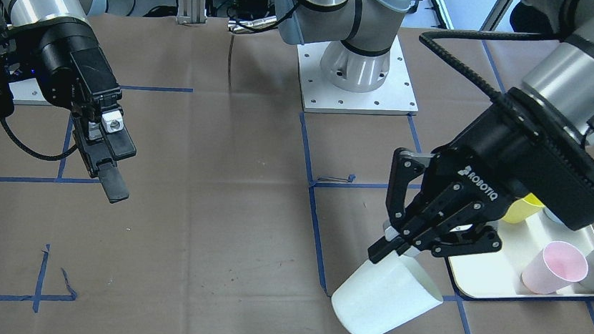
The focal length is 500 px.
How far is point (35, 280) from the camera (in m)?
0.86
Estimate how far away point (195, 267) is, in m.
0.88
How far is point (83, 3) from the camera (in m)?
0.95
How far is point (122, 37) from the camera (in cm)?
116.3
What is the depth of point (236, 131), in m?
1.04
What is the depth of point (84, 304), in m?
0.84
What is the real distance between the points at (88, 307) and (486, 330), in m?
0.68
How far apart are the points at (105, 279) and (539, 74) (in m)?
0.69
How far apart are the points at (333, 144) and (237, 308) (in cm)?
41.7
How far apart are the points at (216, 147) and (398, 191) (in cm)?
62.4
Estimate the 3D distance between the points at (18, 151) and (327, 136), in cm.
62.6
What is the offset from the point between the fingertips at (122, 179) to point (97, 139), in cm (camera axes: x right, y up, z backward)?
-3.2, 4.4, -2.7
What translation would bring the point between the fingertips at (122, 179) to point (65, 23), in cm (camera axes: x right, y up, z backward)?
-6.1, 15.9, -1.4
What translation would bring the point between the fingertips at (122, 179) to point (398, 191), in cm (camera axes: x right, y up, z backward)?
25.2, -1.6, 5.9
